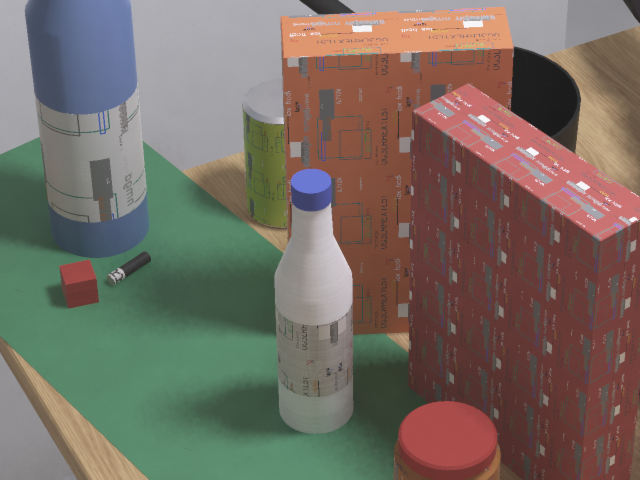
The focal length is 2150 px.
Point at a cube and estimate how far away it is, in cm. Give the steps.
Position in the image: (79, 284)
Endpoints: (75, 262), (83, 305)
Span in pixels = √((83 − 75)² + (305 − 262)²) = 44 px
Real span ≈ 3.8 cm
Depth = focal length × real span / span in pixels = 2150 × 3.8 / 44 = 185.7 cm
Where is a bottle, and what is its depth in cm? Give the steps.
Position in the image: (314, 314)
Endpoints: (275, 302), (352, 300)
Span in pixels = √((352 − 275)² + (302 − 300)²) = 77 px
Real span ≈ 5.9 cm
Depth = focal length × real span / span in pixels = 2150 × 5.9 / 77 = 164.7 cm
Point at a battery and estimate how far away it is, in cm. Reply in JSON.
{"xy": [128, 268], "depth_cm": 187.1}
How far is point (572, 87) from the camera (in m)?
1.93
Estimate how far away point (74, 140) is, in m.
1.82
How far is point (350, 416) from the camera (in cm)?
173.3
